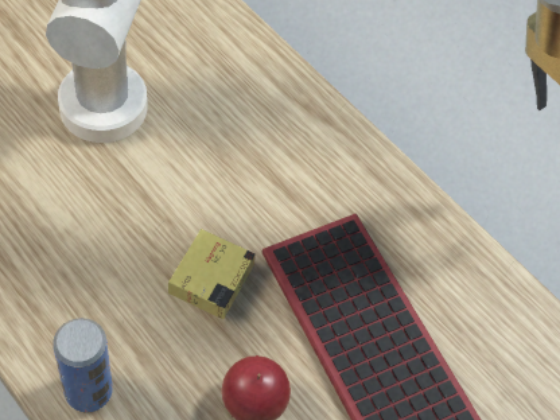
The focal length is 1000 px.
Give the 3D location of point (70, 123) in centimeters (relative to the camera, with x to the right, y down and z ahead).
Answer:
(-26.7, -11.1, 126.6)

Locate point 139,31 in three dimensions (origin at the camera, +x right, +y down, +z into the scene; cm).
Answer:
(-19.7, -25.0, 138.9)

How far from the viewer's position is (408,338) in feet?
3.820

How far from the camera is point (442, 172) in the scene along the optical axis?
2329 mm

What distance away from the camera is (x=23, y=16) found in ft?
4.541

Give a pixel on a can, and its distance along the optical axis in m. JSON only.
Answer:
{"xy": [84, 364], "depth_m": 0.987}

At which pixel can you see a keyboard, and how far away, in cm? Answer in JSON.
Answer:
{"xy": [372, 345], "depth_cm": 115.2}

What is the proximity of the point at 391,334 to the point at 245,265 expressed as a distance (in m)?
0.186

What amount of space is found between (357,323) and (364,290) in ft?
0.149

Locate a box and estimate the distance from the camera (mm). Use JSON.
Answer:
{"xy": [212, 273], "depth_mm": 1166}

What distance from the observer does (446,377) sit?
1.140 m

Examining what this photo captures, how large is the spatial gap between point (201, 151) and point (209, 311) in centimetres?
23.0

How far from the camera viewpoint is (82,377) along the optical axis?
3.312ft

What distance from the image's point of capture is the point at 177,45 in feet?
4.534

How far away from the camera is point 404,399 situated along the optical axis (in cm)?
112.5

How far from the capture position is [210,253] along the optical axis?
1.180 meters
